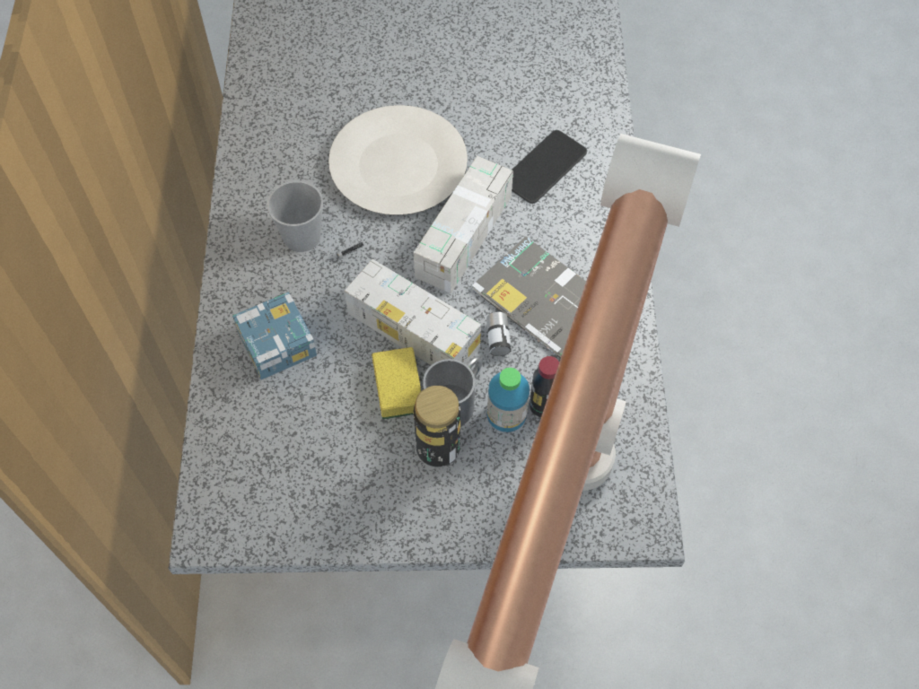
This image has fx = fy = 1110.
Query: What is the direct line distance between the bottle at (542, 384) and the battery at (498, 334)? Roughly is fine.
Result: 15 cm
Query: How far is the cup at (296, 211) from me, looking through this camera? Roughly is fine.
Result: 183 cm
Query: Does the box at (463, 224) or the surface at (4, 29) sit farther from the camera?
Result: the surface at (4, 29)
